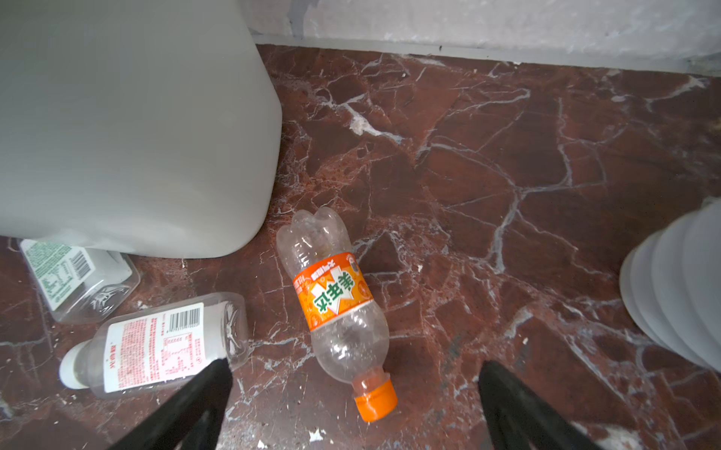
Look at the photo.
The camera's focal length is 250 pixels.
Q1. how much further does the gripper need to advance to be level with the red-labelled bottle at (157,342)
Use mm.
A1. 87 mm

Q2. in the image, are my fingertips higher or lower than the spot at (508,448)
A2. higher

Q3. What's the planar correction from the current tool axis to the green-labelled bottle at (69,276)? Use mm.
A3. 271 mm left, then 64 mm down

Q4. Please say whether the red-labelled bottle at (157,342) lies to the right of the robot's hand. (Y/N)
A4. N

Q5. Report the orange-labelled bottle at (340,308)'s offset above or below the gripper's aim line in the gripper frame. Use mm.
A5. 47 mm down

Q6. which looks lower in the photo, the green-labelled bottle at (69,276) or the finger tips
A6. the finger tips

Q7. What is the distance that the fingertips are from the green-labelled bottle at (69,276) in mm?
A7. 312 mm

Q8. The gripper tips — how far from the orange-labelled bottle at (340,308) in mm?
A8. 94 mm

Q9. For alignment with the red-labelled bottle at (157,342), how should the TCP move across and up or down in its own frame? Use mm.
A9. 159 mm left, then 87 mm down

